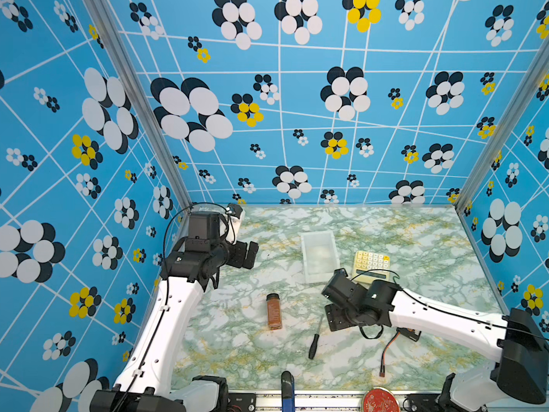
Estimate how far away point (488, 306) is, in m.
0.932
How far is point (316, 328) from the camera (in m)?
0.891
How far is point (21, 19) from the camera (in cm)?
54.7
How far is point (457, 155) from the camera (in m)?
1.075
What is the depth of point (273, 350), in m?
0.852
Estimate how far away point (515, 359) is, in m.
0.404
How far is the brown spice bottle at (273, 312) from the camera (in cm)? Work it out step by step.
Physical span ≈ 11.7 cm
Edges: (273, 293), (273, 331)
Span in pixels = 331 − 293 = 38 px
Focal length ≈ 280 px
Distance from the camera = focal length × physical span ÷ span in pixels = 280 × 11.7 ÷ 38 = 86.2 cm
